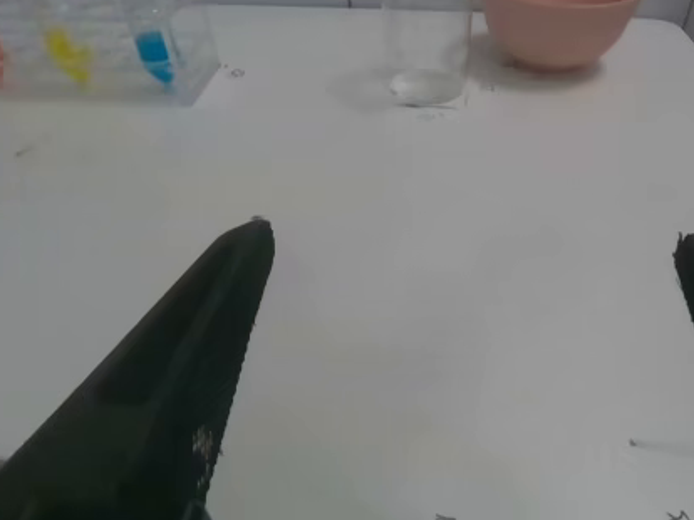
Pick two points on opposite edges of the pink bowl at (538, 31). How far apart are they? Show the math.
Physical span: about 12.4 cm
Edge pixels: (486, 15), (631, 15)
Apparent span = 631 - 486 = 145 px
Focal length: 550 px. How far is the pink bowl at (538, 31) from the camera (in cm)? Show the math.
Depth = focal length * physical span / apparent span = 550 * 12.4 / 145 = 47.0 cm
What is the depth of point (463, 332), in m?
0.285
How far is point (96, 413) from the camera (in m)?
0.073
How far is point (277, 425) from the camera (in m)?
0.243
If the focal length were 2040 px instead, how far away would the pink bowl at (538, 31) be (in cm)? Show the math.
Depth = focal length * physical span / apparent span = 2040 * 12.4 / 145 = 174.5 cm
